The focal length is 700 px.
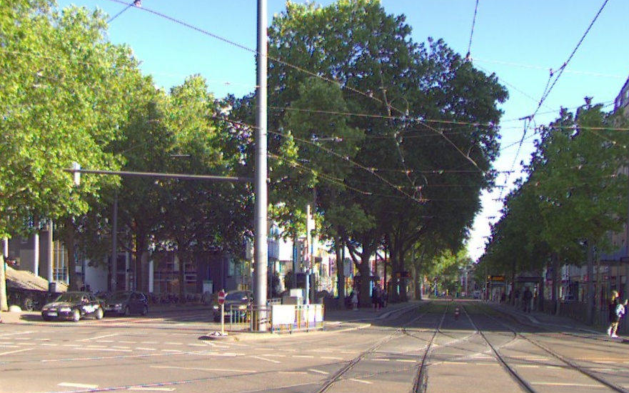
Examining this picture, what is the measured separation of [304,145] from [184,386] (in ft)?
89.8

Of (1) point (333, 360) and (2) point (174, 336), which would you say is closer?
(1) point (333, 360)

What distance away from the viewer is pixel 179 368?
1318 cm

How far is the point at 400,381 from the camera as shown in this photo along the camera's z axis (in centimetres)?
1228

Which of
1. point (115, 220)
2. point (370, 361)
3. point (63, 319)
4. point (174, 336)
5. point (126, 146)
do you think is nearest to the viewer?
point (370, 361)

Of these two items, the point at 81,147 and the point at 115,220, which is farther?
the point at 115,220

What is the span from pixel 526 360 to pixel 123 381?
32.4 feet

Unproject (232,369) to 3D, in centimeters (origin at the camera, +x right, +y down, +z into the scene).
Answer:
(-156, 315, 1310)

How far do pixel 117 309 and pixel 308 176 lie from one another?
13.1 m

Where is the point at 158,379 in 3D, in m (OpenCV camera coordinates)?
(-2.60, 2.94, 11.36)

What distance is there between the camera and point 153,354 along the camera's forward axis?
16.2m

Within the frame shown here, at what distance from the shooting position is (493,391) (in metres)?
11.2

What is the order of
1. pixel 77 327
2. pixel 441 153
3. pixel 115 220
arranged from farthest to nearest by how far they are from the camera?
pixel 115 220
pixel 441 153
pixel 77 327

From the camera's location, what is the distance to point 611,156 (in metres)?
34.2

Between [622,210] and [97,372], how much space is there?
90.3 feet

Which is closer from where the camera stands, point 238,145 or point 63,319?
point 63,319

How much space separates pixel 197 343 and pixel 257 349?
78.8 inches

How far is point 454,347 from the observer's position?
20.2 meters

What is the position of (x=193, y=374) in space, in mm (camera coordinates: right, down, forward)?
(-2166, 3072, 12313)

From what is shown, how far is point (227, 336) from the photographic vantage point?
20.7 metres

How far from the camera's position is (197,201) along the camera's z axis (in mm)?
57835

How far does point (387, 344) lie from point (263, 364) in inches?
294

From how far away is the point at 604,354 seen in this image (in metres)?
19.3
